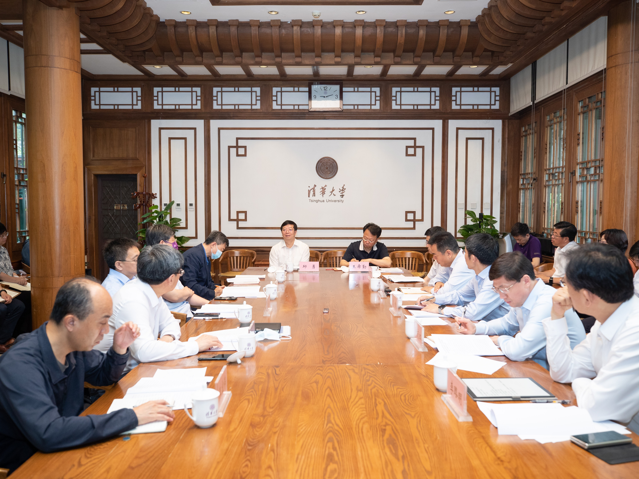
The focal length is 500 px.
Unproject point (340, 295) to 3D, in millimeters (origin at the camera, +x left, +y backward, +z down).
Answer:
(-163, -3953, 443)

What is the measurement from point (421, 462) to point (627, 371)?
0.71 m

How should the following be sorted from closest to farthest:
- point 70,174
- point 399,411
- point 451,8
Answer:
point 399,411, point 70,174, point 451,8

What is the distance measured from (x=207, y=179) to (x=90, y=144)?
1.84 metres

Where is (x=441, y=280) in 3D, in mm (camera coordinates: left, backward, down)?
(-1119, -4571, 376)

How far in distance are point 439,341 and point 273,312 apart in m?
1.24

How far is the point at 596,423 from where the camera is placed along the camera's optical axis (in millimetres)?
1540

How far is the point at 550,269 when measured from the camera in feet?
19.4

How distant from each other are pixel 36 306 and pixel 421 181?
5328 millimetres

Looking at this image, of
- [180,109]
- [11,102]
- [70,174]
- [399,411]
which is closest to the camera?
[399,411]

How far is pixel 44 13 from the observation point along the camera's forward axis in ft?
14.1

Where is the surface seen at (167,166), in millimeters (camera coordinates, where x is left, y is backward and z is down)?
(2282, -7571, -1097)

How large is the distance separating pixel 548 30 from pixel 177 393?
524 centimetres

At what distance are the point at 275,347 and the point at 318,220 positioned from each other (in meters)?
5.29

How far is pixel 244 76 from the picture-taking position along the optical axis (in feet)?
24.0

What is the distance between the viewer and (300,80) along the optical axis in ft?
24.4

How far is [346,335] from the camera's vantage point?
8.89 feet

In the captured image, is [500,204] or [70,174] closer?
[70,174]

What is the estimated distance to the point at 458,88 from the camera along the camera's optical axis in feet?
24.3

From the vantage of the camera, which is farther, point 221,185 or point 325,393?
point 221,185

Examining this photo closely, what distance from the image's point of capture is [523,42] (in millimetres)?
5610

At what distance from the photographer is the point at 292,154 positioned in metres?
7.60

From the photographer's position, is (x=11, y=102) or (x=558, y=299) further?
(x=11, y=102)
